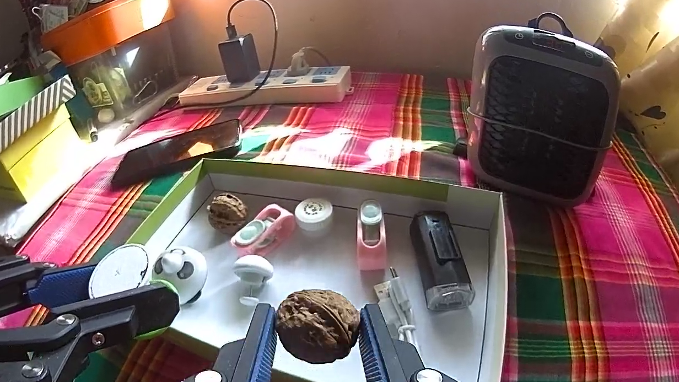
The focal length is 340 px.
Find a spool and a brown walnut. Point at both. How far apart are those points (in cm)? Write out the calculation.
Spool: at (119, 271), depth ≈ 12.5 cm
Brown walnut: at (318, 325), depth ≈ 10.5 cm
Gap in the image plane ≈ 8.4 cm
Depth gap = 12.5 − 10.5 = 2.0 cm
Total distance = √(gap in the image plane² + depth gap²) = √(8.4² + 2.0²) = 8.6 cm
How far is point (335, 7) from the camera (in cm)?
45.5
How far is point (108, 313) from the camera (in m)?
0.103
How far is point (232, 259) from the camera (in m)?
0.239
